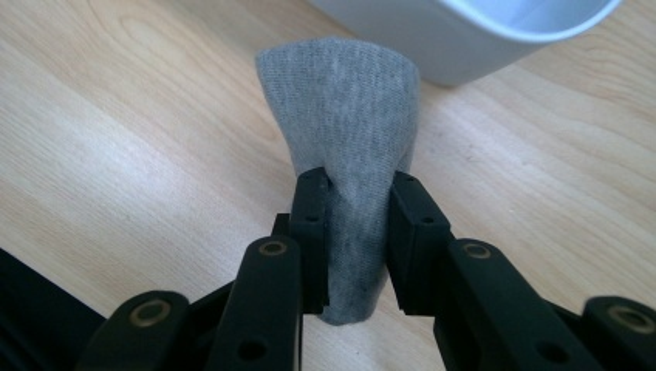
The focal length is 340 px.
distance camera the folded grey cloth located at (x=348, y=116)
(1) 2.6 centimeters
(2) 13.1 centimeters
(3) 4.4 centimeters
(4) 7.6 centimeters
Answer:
(4)
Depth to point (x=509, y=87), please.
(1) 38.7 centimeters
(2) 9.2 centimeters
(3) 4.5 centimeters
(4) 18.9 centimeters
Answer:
(4)
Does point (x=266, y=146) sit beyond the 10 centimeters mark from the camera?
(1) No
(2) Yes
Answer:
(2)
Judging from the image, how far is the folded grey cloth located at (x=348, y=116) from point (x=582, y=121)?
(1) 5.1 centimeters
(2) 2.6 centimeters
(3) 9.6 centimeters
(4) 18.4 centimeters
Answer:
(4)
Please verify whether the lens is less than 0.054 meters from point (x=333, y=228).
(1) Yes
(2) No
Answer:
(2)
